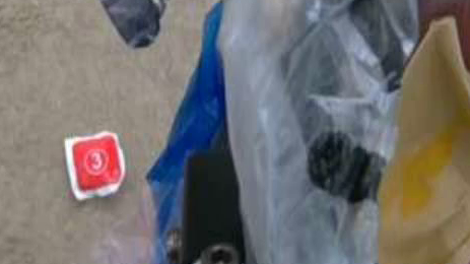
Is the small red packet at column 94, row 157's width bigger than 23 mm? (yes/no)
yes
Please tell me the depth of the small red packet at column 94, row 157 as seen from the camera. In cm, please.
43.7
